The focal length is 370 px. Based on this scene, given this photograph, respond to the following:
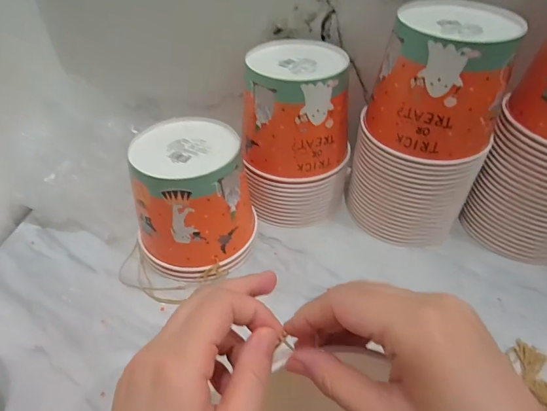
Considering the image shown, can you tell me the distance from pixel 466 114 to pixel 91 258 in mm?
502

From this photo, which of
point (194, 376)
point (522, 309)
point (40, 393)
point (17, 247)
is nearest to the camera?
point (194, 376)

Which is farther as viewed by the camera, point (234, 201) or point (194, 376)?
point (234, 201)

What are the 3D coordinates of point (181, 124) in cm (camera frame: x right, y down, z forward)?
(-11.9, -10.5, 48.0)

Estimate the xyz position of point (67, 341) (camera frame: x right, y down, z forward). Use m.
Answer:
(-0.233, 0.154, 0.420)

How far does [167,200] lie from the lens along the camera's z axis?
16.05 inches

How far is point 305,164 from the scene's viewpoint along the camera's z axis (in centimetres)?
48.6

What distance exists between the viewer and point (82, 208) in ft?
1.72

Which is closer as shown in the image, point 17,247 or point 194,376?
point 194,376

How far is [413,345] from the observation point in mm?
158

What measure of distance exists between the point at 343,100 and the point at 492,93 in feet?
0.53

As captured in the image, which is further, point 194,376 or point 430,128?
point 430,128

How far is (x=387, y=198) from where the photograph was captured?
0.50 meters

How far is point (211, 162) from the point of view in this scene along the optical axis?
1.385 ft

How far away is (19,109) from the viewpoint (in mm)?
559

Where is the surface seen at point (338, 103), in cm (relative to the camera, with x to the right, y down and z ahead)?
(8.0, -12.5, 45.8)

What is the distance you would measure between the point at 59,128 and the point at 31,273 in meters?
0.25

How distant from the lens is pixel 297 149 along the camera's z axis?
472 mm

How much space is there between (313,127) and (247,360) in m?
0.33

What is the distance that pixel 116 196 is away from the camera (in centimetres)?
52.8

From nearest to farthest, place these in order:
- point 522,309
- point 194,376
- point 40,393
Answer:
1. point 194,376
2. point 40,393
3. point 522,309

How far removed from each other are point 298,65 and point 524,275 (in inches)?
15.74

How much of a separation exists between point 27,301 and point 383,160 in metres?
0.48
